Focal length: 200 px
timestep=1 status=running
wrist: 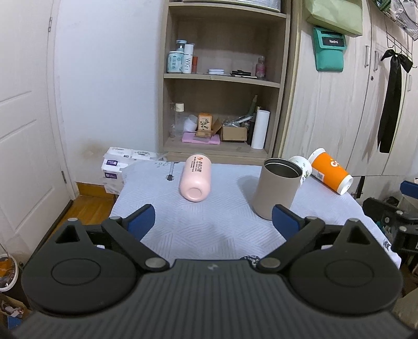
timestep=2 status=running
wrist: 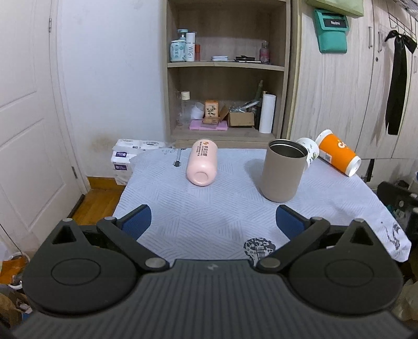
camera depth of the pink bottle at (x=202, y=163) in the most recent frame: 0.369 metres
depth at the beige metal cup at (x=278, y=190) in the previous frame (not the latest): 0.315 metres
